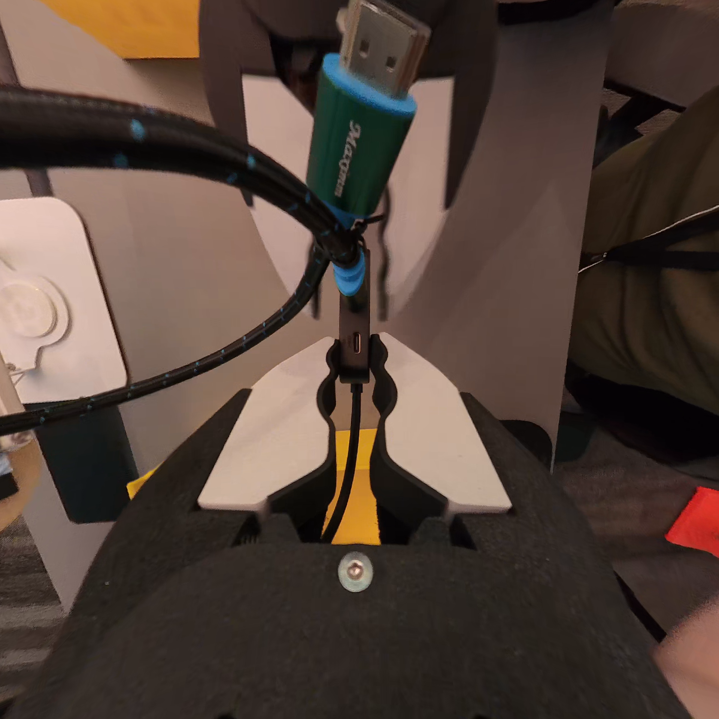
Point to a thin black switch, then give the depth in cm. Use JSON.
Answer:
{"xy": [353, 330], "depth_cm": 12.0}

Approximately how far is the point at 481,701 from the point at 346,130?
0.094 m

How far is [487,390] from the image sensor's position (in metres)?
0.394

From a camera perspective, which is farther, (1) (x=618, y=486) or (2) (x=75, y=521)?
(1) (x=618, y=486)

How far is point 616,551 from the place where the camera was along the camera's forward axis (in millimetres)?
1423

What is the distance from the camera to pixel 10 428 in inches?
4.06

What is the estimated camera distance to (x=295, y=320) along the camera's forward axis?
36.2 cm

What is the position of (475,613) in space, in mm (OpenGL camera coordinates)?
(17, -38, -45)

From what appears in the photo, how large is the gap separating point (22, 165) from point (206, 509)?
60 mm

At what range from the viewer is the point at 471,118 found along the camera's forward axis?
107 millimetres

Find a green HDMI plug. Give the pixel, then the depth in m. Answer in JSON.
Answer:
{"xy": [358, 148], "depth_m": 0.064}

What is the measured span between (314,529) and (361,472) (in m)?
0.093

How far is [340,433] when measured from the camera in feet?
1.281

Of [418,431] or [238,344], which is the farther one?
[238,344]

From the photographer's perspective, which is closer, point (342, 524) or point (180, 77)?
point (180, 77)

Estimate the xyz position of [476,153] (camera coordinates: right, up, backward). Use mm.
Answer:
(124, 217, -319)

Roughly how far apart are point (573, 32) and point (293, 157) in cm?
37.8

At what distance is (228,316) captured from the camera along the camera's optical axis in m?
0.360

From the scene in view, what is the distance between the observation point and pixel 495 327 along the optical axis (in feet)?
1.216
